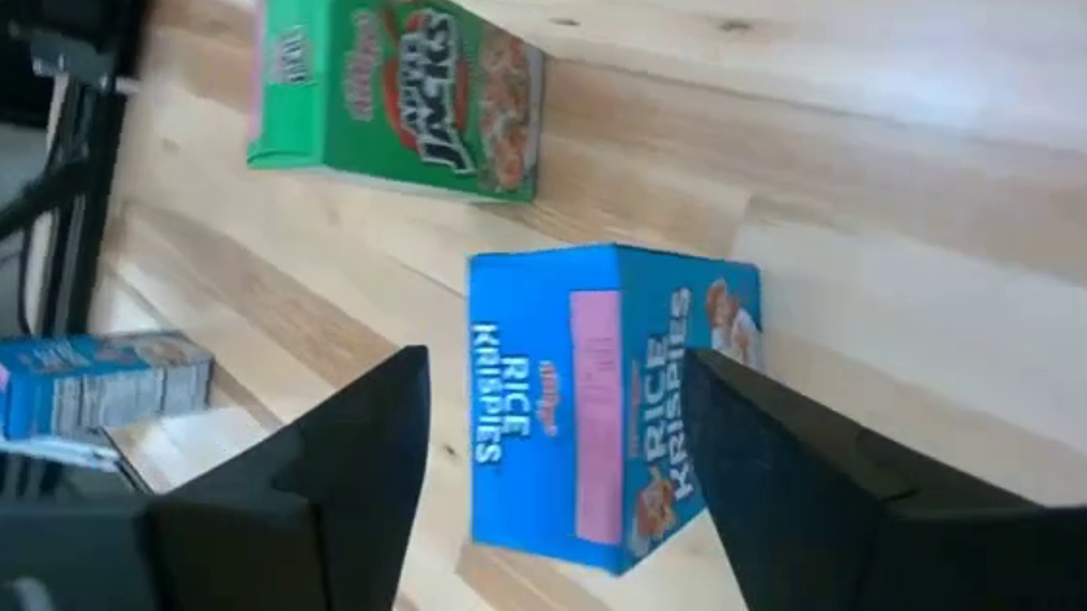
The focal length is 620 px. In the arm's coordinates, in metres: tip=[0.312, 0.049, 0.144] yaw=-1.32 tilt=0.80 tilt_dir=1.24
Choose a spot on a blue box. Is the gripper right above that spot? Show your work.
Blue box: at (66, 386)
Where the gripper would land: (802, 335)
Gap right in the image ≈ -0.393 m
Gap up in the image ≈ -0.042 m
Image right, in the arm's axes = (cos(yaw), sin(yaw)) = (cos(-1.32), sin(-1.32)) = (0.248, -0.969)
Image up, in the arm's axes = (-sin(yaw), cos(yaw)) = (0.969, 0.248)
Move = gap right × image right + gap up × image up = -0.393 × (0.248, -0.969) + (-0.042) × (0.969, 0.248) = (-0.138, 0.370) m
New position = tip + move = (0.312, 0.049) + (-0.138, 0.370) = (0.174, 0.419) m
Distance to move = √((-0.138)² + 0.370²) = 0.395 m
Lined up (within 0.02 m)? 0.395 ≥ 0.02, so no
